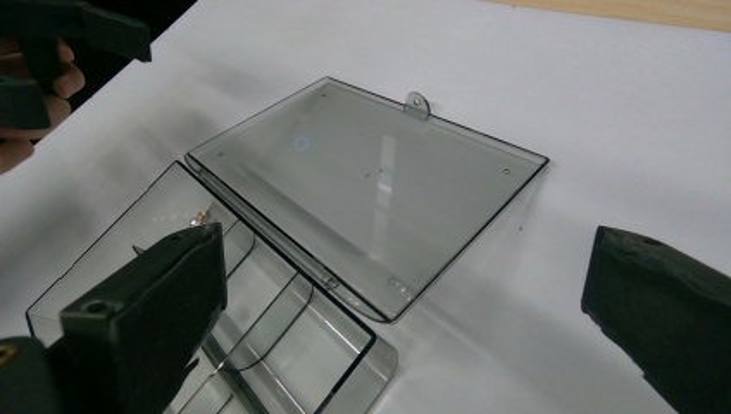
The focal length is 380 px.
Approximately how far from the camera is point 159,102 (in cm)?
38.6

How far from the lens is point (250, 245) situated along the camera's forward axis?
238 mm

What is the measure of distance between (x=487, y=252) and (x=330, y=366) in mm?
95

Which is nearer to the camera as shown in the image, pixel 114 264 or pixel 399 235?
pixel 399 235

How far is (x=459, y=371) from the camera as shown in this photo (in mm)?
163

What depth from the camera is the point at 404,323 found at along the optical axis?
18.2cm

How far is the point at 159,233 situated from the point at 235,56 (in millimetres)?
213

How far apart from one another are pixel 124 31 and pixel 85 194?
0.181 metres

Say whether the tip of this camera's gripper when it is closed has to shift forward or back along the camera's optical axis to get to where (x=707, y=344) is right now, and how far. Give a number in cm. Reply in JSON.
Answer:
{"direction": "back", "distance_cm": 5.2}

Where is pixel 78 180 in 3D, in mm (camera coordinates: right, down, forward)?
(-284, -26, 368)

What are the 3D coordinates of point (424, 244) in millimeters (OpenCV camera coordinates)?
(32, 20, 199)

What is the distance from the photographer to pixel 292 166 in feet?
0.868

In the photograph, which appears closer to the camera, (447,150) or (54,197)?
(447,150)

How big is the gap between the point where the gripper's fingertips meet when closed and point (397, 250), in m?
0.092

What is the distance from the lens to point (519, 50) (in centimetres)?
24.6

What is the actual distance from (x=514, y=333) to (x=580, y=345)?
2.5 centimetres

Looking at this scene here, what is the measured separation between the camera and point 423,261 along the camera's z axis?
0.637ft

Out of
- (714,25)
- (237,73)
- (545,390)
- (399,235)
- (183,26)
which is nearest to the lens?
(545,390)

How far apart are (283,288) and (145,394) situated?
154 mm

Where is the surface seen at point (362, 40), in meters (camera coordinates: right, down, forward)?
(-0.002, -0.139, 0.313)

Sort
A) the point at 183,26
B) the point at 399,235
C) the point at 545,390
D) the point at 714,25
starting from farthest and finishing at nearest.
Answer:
the point at 183,26, the point at 714,25, the point at 399,235, the point at 545,390

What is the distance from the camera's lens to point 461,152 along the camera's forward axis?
221mm

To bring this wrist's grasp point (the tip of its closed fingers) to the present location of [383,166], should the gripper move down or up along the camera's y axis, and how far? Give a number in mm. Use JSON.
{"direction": "up", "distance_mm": 32}

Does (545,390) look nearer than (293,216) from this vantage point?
Yes

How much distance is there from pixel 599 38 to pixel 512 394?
21.2 centimetres

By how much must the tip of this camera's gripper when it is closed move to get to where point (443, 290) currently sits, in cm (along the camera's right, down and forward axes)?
(3.0, 3.4, 7.1)

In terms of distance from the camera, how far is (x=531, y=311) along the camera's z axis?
0.541 ft
